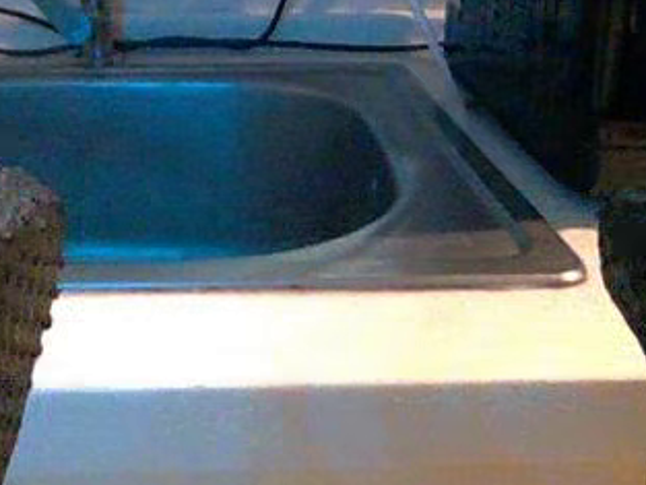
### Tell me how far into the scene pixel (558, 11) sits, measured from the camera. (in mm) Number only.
421

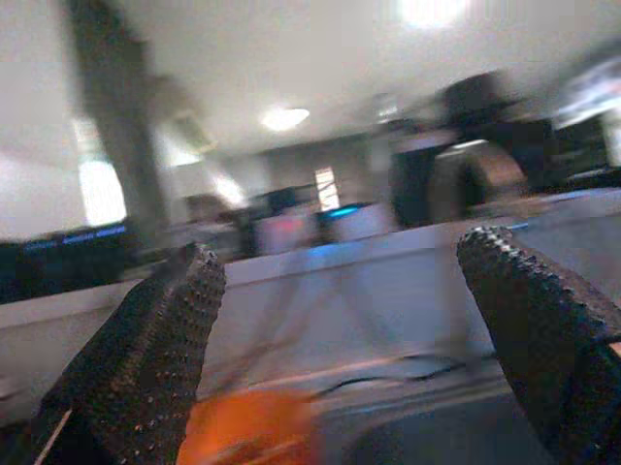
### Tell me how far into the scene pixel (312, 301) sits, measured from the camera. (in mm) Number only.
569

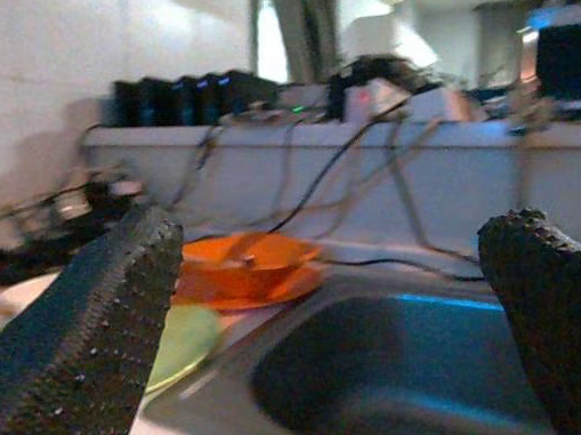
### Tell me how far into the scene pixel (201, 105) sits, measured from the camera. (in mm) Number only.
893

